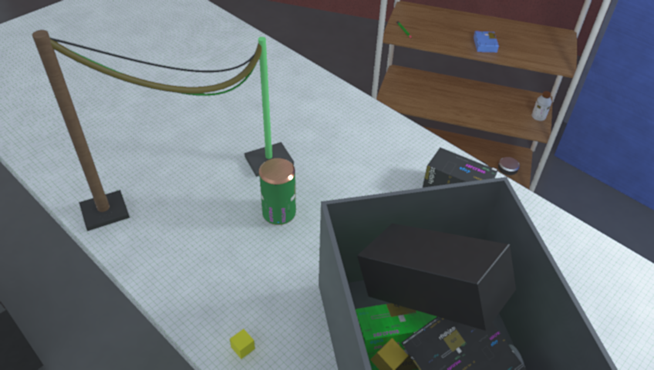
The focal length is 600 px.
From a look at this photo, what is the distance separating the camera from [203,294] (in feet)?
3.402

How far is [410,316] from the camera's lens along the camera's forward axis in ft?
2.969

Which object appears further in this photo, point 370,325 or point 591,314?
point 591,314

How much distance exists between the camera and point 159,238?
111.9 centimetres

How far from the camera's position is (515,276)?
94.3 cm

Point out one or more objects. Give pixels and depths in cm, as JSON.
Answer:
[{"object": "cube", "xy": [242, 344], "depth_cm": 94.1}, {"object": "block", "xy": [389, 356], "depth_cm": 84.2}, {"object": "can", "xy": [278, 191], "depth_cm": 107.6}]

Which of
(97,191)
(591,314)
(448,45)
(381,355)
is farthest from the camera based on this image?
(448,45)

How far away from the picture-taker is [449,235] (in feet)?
2.750

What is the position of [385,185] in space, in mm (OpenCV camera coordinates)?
(120, 1, 1231)

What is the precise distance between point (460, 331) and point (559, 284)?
0.491ft

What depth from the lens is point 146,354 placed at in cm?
193.3

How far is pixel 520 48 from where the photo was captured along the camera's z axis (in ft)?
7.016

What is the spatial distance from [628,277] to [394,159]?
1.645 ft

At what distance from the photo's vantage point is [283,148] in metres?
1.279

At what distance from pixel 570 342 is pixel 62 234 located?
197.5 cm

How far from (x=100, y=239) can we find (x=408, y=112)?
4.894ft

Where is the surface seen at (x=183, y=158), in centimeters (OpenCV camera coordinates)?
(-30.6, -5.7, 127.1)

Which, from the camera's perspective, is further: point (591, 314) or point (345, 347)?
point (591, 314)
